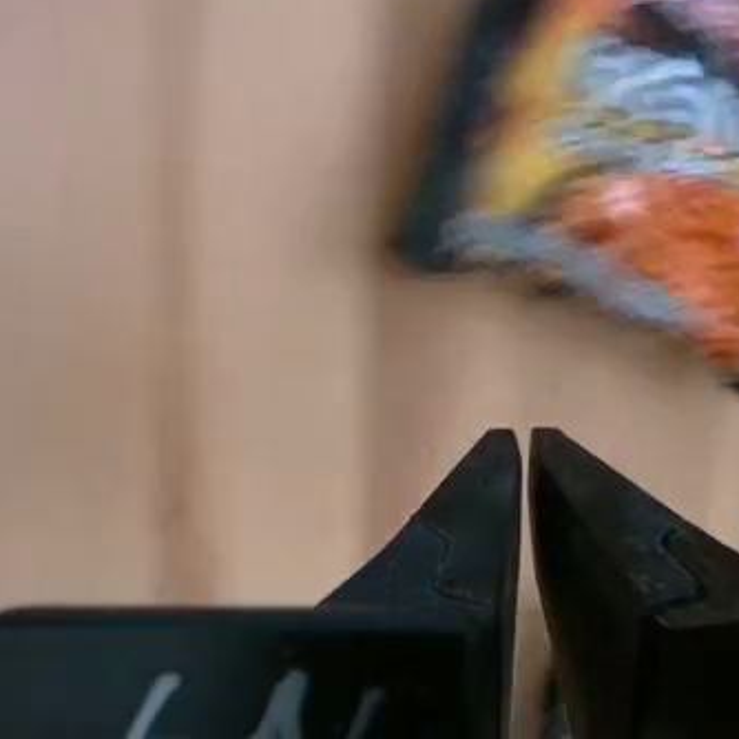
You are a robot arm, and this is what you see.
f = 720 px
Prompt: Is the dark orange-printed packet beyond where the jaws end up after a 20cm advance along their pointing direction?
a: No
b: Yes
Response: a

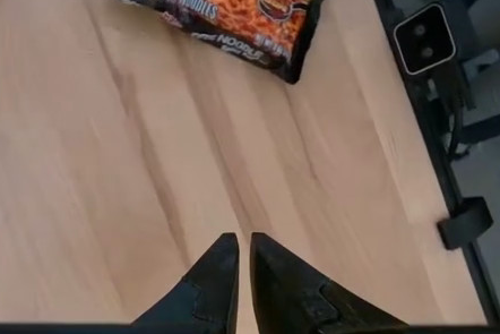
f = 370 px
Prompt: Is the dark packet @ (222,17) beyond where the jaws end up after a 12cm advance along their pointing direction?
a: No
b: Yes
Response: b

